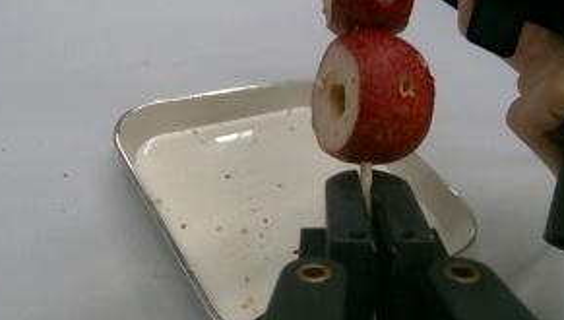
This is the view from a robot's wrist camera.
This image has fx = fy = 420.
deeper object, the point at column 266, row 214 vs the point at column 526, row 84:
The point at column 266, row 214.
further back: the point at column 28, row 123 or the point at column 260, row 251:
The point at column 28, row 123.
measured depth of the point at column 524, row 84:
14.3 centimetres.
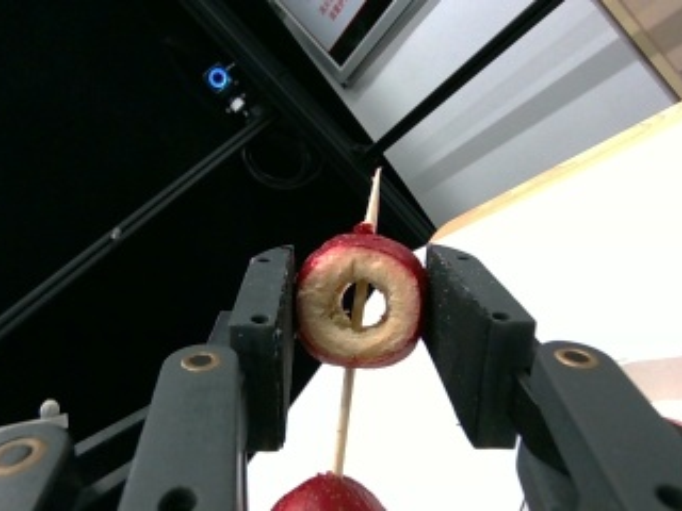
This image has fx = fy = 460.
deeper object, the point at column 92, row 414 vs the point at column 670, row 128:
The point at column 92, row 414.
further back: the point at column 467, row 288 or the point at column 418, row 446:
The point at column 418, row 446.
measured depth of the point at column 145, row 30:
131.9 centimetres.
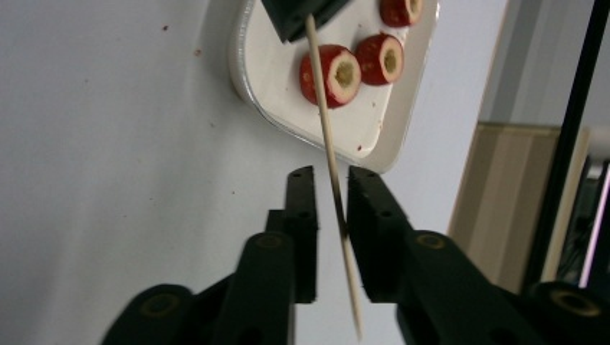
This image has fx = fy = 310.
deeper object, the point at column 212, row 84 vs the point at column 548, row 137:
The point at column 548, row 137.
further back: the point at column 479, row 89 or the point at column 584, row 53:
The point at column 584, row 53.
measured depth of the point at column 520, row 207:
120.5 centimetres.
